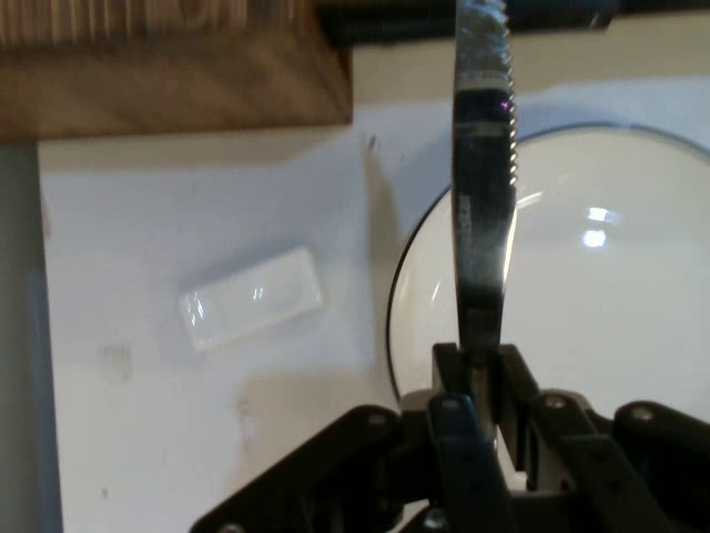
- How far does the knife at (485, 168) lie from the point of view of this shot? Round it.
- 16 cm.
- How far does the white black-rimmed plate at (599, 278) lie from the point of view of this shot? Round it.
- 33 cm.
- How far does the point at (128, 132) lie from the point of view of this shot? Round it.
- 36 cm.
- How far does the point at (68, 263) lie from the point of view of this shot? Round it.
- 38 cm.
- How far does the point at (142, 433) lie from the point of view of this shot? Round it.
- 37 cm.
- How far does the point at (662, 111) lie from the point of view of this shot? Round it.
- 33 cm.
